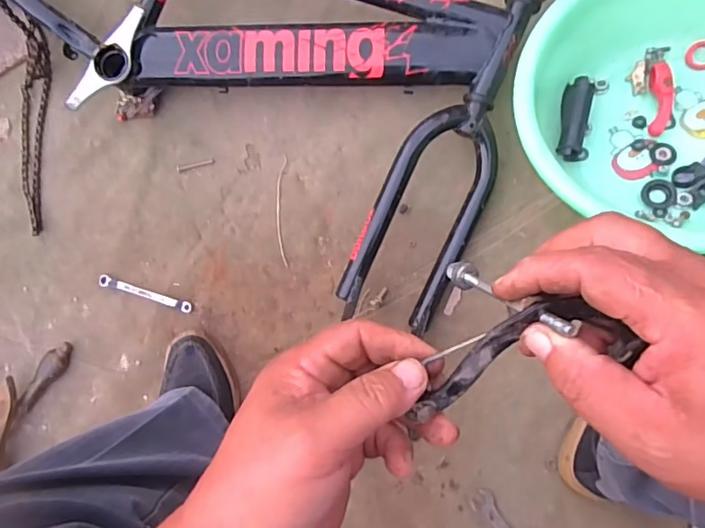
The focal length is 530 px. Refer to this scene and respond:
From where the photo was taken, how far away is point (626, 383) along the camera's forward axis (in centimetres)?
21.5

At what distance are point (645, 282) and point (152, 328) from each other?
65.4 centimetres

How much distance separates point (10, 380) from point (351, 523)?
0.51 metres

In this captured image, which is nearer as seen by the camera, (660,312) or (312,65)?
(660,312)

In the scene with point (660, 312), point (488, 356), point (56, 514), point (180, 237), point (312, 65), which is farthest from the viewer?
point (180, 237)

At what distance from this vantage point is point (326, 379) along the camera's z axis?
0.26 meters

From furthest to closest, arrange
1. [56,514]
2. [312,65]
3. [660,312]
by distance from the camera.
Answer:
[312,65]
[56,514]
[660,312]

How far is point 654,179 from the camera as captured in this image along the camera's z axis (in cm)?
65.4

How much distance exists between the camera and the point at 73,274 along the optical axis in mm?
738

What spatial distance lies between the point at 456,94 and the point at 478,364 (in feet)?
1.77

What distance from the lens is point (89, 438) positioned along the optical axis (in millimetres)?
466

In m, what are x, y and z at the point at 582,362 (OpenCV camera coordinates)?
(0.093, 0.040, 0.222)

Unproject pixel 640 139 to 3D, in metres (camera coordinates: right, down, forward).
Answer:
(0.350, -0.152, 0.670)

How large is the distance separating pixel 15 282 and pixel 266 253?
14.86 inches

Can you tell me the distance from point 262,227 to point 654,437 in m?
0.58

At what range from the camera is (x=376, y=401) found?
0.758ft

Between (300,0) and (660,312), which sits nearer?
(660,312)

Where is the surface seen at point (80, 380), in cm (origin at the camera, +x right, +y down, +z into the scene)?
(-38.7, 16.6, 72.6)

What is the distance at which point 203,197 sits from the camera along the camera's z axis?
72.4cm

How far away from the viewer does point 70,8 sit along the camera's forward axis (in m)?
0.74

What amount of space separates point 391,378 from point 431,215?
1.618ft

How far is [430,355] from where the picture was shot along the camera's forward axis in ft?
0.83

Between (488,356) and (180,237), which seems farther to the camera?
(180,237)
